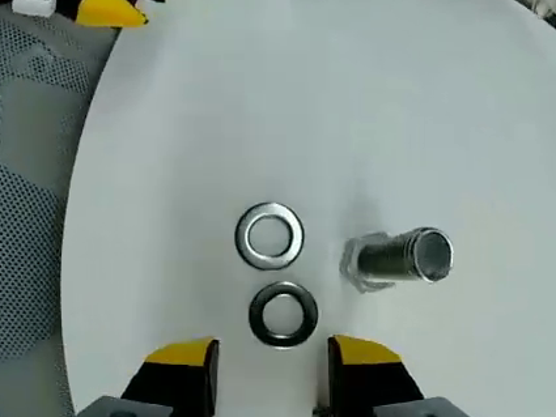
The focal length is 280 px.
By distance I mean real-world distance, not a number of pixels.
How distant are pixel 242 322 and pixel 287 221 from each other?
5.9 centimetres

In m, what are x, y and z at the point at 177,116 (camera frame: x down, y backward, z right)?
(-0.059, -0.163, -0.064)

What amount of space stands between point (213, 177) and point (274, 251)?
0.05 meters

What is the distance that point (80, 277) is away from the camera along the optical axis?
0.452 feet

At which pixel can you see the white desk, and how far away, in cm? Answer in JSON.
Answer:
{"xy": [454, 76], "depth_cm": 17.8}

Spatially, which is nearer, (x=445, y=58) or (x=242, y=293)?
(x=242, y=293)

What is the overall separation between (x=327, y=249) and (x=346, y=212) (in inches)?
0.90

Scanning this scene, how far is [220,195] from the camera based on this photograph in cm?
15.1

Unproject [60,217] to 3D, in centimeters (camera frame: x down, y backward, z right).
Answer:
(0.6, -16.7, -16.9)

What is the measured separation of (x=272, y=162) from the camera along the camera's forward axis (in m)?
0.16

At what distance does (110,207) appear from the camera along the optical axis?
0.15 meters

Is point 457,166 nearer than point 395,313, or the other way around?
point 395,313

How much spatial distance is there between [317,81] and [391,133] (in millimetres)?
60

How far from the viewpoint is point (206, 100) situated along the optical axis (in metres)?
0.17

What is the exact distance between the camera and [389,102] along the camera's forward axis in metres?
0.17

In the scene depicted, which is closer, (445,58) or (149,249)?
(149,249)

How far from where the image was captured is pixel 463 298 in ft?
0.46

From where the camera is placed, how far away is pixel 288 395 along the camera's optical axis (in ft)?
0.41

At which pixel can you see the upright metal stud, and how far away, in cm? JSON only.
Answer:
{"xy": [402, 258], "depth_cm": 8.6}
